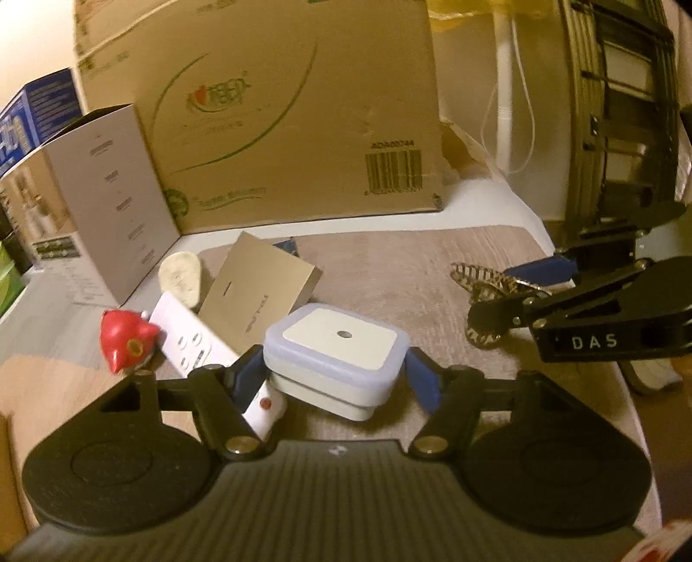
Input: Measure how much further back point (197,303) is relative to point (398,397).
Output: 6.8 centimetres
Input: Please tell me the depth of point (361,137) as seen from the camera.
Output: 28.2 centimetres
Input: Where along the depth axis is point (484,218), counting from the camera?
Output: 30.1 centimetres
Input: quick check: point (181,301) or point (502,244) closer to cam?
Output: point (181,301)
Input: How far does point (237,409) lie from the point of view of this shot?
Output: 7.6 centimetres
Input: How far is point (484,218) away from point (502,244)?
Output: 4.8 centimetres
